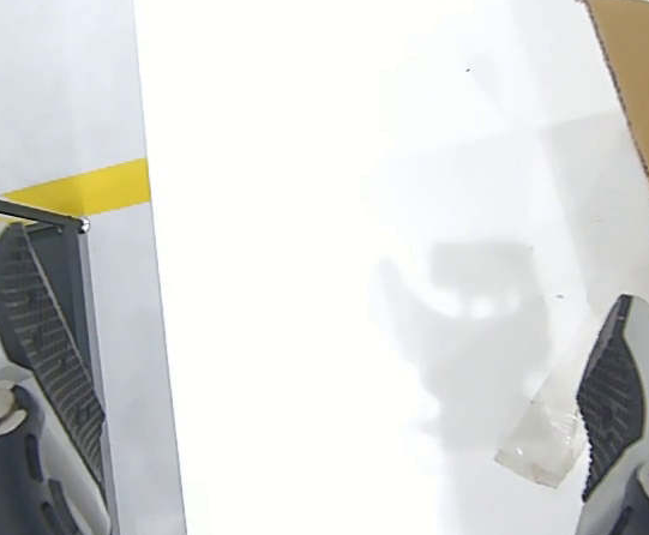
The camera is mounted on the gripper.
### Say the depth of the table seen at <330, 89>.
Maybe 48 cm.

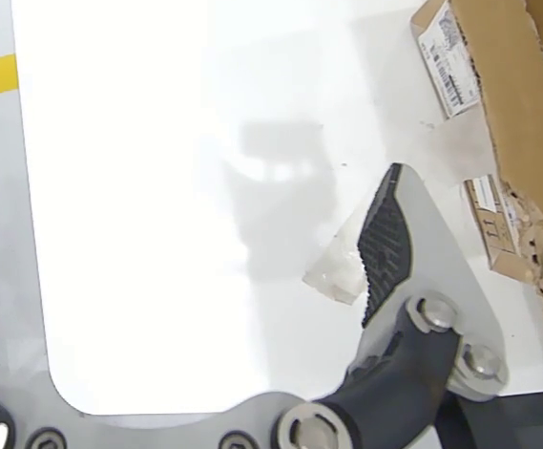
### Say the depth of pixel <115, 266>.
Maybe 46 cm.

